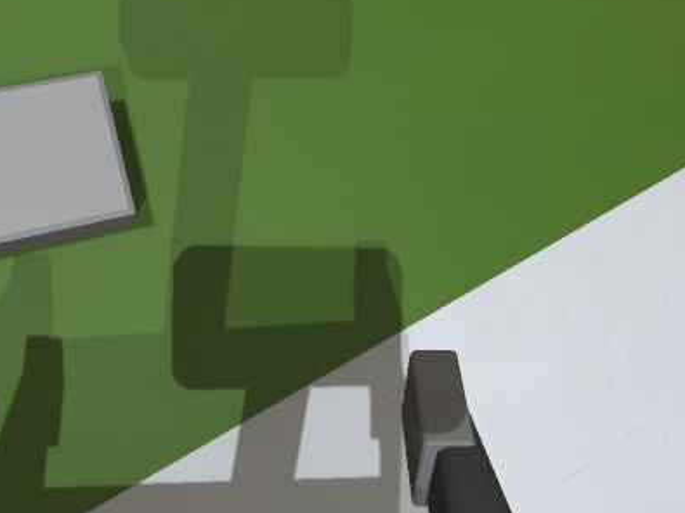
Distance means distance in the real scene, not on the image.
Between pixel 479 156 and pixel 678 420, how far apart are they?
11.3 centimetres

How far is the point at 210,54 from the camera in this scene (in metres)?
0.226

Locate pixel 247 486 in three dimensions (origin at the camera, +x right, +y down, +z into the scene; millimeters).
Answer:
(-28, 67, 226)

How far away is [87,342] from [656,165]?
193 millimetres

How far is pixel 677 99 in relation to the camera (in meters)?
0.272

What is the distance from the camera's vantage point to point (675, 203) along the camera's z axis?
273 mm

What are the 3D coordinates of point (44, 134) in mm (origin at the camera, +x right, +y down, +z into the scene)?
(-70, -29, 180)

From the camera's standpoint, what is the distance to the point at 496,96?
25.3cm

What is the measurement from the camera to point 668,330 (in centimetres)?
27.0

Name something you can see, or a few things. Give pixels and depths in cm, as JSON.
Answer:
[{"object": "block", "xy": [25, 165], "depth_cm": 17.8}]

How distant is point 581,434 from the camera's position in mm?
259

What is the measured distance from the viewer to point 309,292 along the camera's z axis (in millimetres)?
232

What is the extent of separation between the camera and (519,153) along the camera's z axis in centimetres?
25.4
